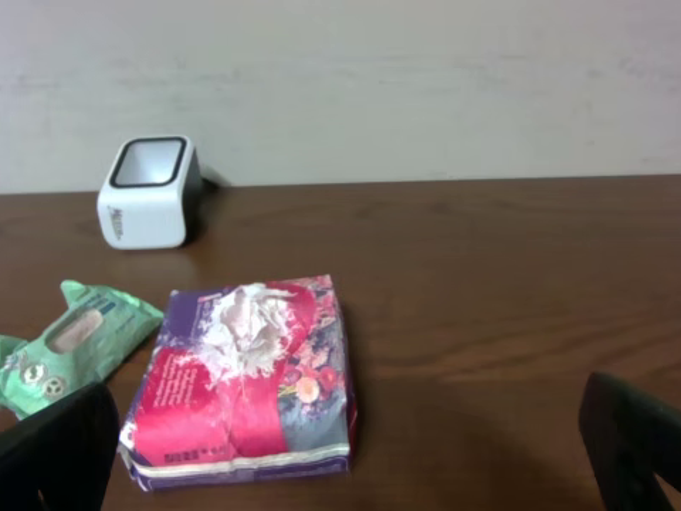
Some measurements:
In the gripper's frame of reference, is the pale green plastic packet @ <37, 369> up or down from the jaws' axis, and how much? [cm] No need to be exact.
11 down
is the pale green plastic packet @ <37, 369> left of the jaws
Yes
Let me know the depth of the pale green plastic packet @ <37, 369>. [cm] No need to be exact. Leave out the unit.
28
